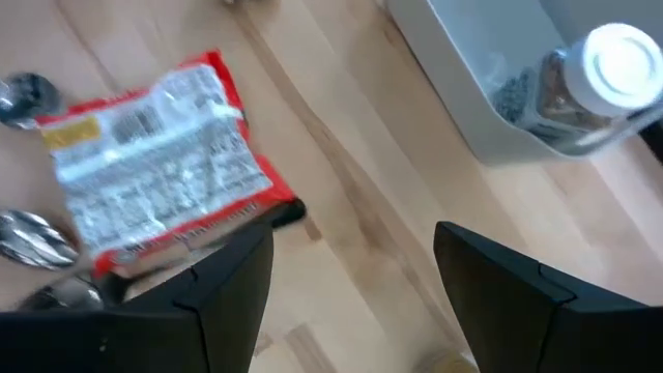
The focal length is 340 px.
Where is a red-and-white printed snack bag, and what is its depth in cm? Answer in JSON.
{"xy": [164, 177], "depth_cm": 21.9}
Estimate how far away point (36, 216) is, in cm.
23.0
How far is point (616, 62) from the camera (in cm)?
16.5
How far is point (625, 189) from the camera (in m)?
0.28
